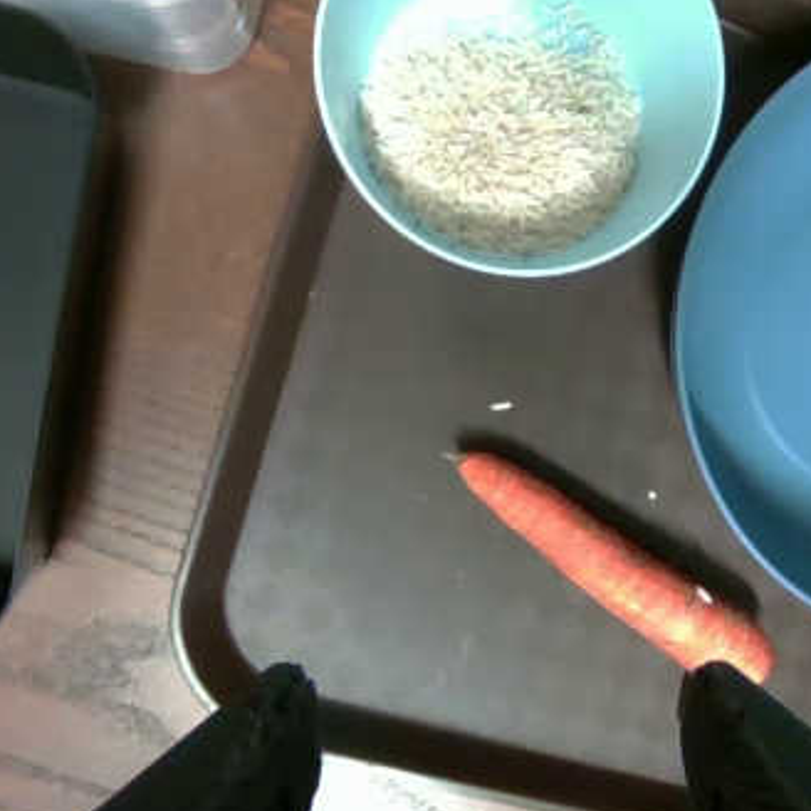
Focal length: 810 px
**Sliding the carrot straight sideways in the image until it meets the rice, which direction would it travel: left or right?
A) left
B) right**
A) left

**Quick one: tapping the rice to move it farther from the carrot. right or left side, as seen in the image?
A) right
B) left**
A) right

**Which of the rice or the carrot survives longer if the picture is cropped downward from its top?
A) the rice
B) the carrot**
B) the carrot

